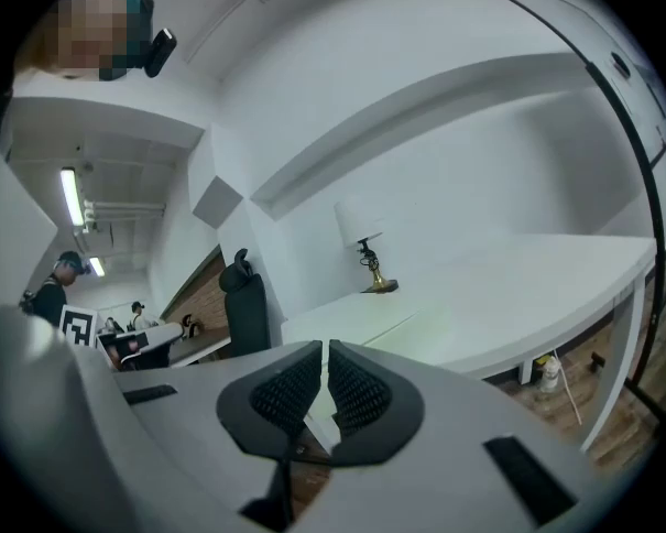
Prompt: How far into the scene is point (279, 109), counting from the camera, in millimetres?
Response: Roughly 680 mm from the viewpoint.

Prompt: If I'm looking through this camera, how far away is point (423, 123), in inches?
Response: 22.3 in or so.

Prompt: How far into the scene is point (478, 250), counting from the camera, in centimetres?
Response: Point (478, 250) sits about 57.0 cm away.

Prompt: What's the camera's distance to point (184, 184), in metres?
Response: About 1.394 m from the camera.

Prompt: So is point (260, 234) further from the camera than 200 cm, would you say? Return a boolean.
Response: false

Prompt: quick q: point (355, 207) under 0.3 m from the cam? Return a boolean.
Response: false

